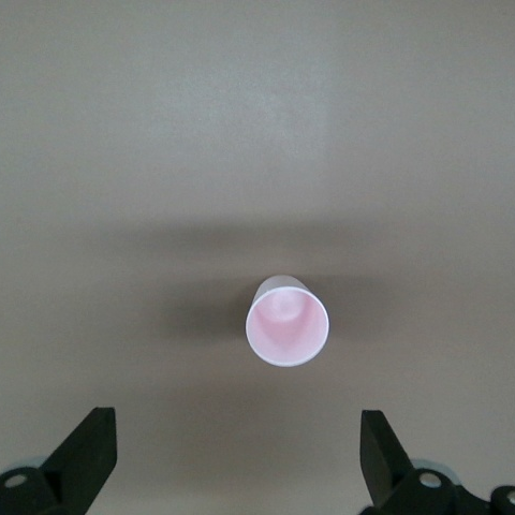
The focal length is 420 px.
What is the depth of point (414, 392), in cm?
49.5
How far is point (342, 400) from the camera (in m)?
0.493
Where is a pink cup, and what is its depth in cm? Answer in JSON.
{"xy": [288, 321], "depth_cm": 46.1}
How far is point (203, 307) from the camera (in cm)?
45.8
